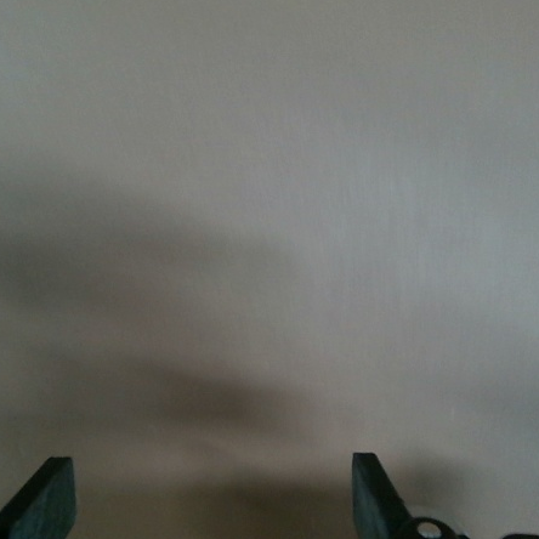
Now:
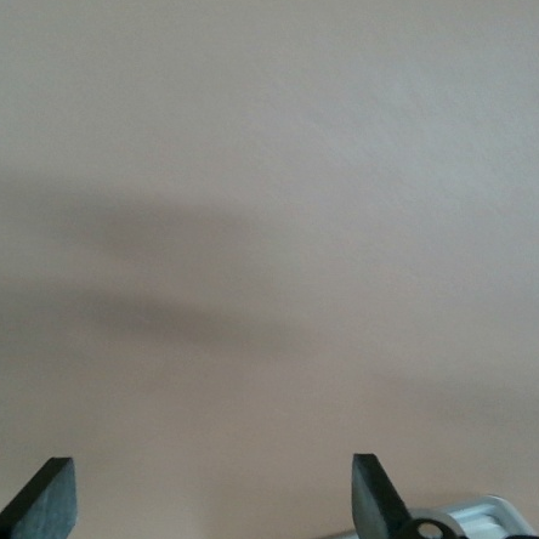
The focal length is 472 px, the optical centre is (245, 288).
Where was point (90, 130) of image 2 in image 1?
out of view
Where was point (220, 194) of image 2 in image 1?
[152, 227]
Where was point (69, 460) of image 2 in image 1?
on the gripper
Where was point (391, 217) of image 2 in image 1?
[440, 323]
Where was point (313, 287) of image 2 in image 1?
[287, 418]
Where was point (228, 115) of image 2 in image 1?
[193, 92]
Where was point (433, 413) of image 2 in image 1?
out of view
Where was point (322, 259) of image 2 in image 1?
[311, 372]
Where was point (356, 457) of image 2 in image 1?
on the gripper
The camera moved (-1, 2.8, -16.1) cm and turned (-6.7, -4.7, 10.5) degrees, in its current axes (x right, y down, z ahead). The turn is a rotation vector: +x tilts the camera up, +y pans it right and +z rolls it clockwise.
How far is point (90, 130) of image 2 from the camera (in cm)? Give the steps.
Same point in image 1: out of view, so can't triangulate
Depth by eye ≈ 34.4 cm
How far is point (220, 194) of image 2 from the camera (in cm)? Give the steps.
Same point in image 1: (152, 227)
Lens distortion: small
Without the rotation = (152, 227) rotated by (6.7, 4.7, -10.5) degrees = (175, 186)
Shift in x = 175 - 220 = -45 px
Pixels from centre = 175 - 245 = -70 px
Depth = (focal length * move right - pixels from centre * move ahead) / shift = (472 * (-1) - (-70) * (-16.1)) / (-45) = (-472 - 1127) / (-45) = -1599 / (-45) = 35.5 cm
